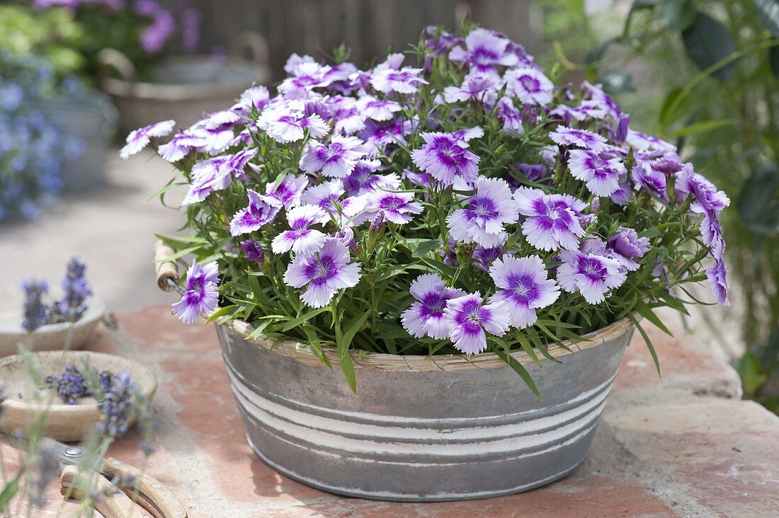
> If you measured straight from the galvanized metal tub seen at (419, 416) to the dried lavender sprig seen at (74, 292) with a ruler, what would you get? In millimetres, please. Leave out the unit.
260
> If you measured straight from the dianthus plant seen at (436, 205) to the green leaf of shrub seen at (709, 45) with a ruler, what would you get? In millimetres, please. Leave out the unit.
488
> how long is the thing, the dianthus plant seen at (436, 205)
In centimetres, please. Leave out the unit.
43.2
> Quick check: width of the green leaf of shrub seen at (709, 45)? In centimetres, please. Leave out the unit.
4.5
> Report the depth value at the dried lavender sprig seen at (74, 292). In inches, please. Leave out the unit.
39.9
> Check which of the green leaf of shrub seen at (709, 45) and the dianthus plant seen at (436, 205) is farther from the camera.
green leaf of shrub
